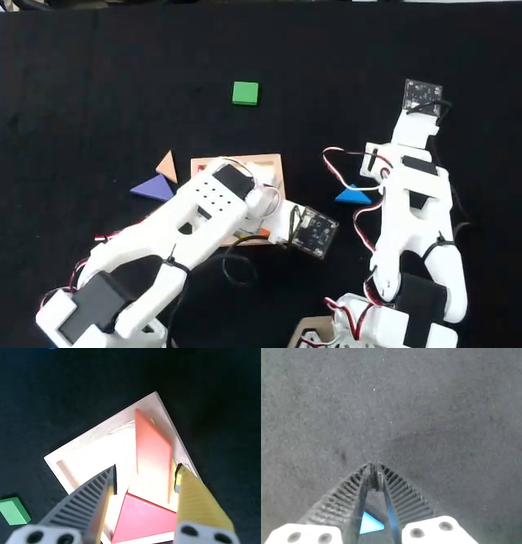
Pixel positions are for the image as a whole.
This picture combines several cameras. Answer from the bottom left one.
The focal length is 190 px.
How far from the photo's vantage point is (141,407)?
139mm

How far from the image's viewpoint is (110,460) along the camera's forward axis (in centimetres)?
16.8

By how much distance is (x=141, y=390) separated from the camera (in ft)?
0.45

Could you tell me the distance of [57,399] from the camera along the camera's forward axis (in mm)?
163

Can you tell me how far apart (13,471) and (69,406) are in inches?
4.70

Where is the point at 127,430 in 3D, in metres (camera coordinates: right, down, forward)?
(0.001, -0.011, 0.152)

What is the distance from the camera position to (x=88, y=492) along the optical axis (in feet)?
0.32

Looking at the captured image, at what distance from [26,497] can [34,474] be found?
0.142 feet

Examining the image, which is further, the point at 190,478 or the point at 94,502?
the point at 190,478

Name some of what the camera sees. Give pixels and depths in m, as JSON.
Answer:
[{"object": "orange parallelogram", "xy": [153, 450], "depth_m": 0.136}, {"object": "green square", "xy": [14, 510], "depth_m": 0.234}, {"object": "pink triangle", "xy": [143, 519], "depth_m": 0.175}, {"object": "square wooden tray", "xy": [98, 431], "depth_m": 0.157}]

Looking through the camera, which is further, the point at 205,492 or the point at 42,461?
the point at 42,461

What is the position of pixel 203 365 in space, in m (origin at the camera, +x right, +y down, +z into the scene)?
(0.050, -0.050, 0.120)

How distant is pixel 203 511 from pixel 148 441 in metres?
0.06

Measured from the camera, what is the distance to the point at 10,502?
0.758 feet

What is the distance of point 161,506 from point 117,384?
110mm

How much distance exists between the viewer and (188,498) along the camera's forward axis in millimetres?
97

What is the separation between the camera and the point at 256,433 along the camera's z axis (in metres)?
0.12

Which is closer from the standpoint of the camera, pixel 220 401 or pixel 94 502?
pixel 94 502
